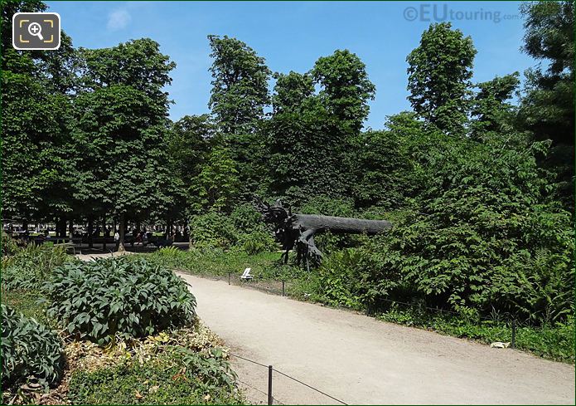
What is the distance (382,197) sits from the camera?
2831cm

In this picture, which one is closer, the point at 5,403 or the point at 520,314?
the point at 5,403

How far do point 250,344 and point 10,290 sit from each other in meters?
6.26

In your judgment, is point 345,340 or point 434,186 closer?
point 345,340

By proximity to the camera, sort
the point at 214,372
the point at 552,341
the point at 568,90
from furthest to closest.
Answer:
the point at 568,90 → the point at 552,341 → the point at 214,372

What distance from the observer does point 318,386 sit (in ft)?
19.1

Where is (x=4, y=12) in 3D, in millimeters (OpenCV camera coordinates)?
(-14603, -9821, 22938)

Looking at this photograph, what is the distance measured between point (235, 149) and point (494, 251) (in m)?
27.1

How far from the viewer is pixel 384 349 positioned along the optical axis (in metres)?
7.45

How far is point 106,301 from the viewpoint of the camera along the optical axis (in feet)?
20.7

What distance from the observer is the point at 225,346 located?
7.63 meters

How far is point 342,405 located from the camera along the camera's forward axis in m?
5.03

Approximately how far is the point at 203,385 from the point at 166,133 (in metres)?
27.6

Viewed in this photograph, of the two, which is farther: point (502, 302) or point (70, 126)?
point (70, 126)

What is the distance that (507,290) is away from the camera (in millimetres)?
8188

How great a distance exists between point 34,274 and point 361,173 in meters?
21.7

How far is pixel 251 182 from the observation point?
107 ft

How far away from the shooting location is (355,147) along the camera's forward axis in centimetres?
3016

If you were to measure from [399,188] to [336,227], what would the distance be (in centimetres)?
1338

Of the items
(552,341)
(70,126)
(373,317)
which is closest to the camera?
(552,341)

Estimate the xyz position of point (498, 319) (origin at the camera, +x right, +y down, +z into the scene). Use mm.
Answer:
(4008, 2209, 8477)

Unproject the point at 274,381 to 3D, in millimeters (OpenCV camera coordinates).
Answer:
(-181, 2428, 6066)

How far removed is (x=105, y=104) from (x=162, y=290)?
80.3 feet
